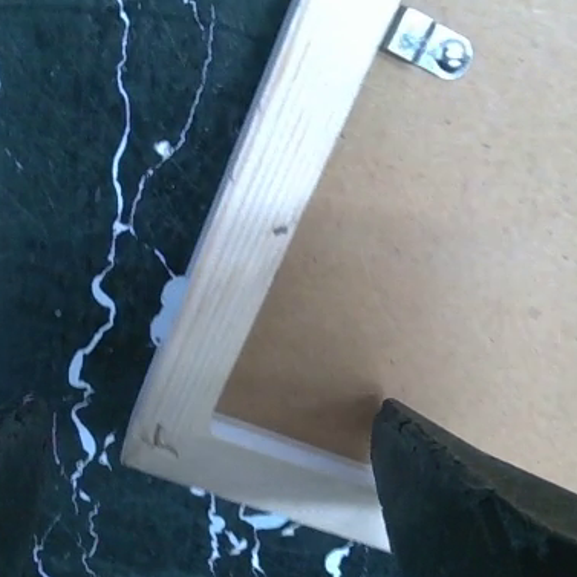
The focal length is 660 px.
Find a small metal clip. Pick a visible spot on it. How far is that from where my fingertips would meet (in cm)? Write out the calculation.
Where the fingertips would meet: pixel (208, 410), depth ~ 14.9 cm
Small metal clip: pixel (427, 45), depth ~ 12.2 cm
Ahead = object depth - fingertip depth = 12.2 - 14.9 = -2.7 cm
Right of the fingertips ~ 4.1 cm
Down from the fingertips ~ -7.1 cm
Distance = sqrt(ahead**2 + right**2 + down**2) = sqrt((-2.7)**2 + 4.1**2 + (-7.1)**2) = 8.6 cm
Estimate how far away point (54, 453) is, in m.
0.174
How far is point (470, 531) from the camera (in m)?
0.092
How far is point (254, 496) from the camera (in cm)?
15.5
